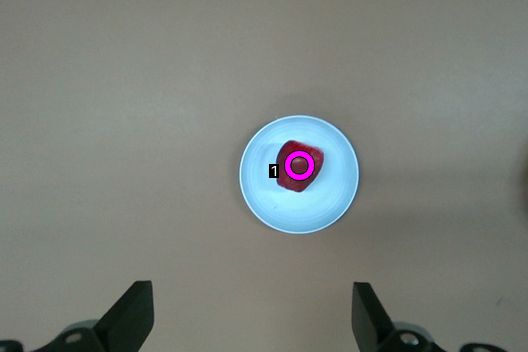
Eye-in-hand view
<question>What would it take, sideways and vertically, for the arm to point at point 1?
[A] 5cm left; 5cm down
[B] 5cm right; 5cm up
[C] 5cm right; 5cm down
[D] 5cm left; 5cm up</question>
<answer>B</answer>
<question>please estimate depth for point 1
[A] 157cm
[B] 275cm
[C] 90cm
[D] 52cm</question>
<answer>D</answer>
